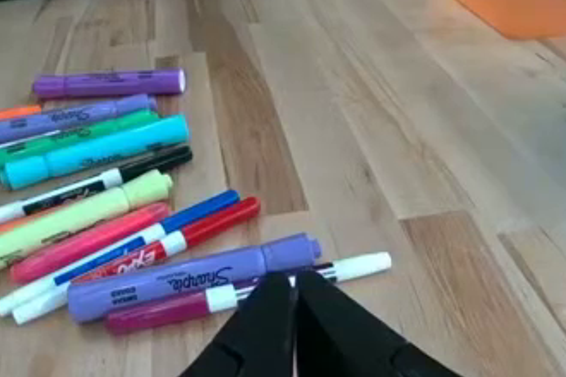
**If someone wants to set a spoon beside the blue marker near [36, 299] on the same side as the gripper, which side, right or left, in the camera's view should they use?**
right

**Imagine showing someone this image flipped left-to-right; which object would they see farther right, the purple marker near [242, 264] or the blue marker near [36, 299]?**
the blue marker

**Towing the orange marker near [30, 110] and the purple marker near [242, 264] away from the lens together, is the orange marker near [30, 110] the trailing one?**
no

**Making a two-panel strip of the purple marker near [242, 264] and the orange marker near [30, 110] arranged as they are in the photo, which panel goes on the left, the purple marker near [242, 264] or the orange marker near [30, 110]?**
the orange marker

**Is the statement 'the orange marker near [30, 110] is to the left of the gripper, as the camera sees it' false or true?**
true

